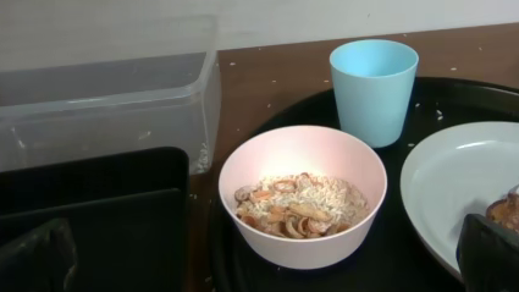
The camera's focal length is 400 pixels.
**Question:** How far the fingers are from the bowl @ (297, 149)?
**Answer:** It's 0.236 metres.

**Question:** Along the approach axis only, how far from the fingertips to the round black tray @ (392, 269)?
**Answer:** Around 0.118 metres to go.

**Question:** left or right of the gripper, the round black tray?
**Answer:** That's right.

**Question:** how far is the plate @ (470, 163) away from the gripper tips
**Answer:** Estimated at 0.305 metres.

**Question:** Per the end effector's camera, does it need to go up or down to point at the round black tray?
**Answer:** Down, in the camera frame.

